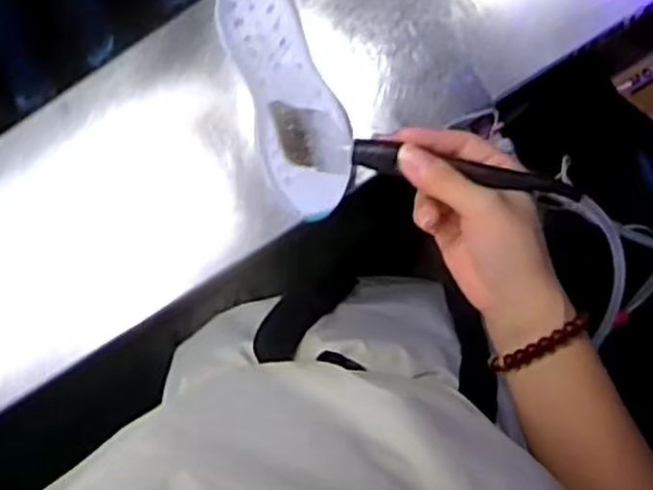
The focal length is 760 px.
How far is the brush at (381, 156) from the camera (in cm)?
42.9
